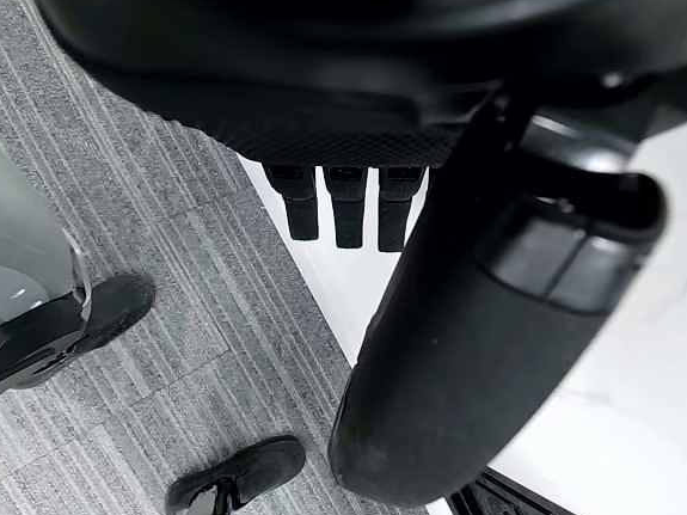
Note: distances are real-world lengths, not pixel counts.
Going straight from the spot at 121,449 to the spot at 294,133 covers 62 centimeters.
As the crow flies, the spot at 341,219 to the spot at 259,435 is 52 centimeters.
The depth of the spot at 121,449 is 52 centimeters.
